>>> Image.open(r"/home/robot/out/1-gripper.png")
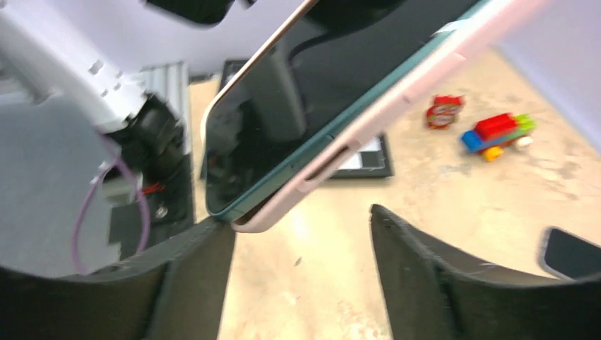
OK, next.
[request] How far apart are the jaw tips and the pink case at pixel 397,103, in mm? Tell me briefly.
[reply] Estimated at 81 mm.
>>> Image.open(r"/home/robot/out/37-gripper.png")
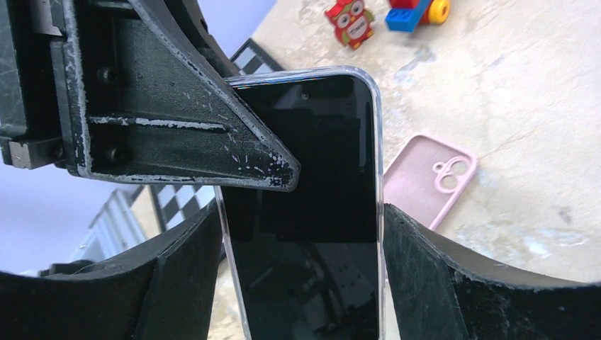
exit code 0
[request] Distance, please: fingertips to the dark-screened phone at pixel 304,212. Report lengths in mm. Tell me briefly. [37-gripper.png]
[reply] approx 17 mm
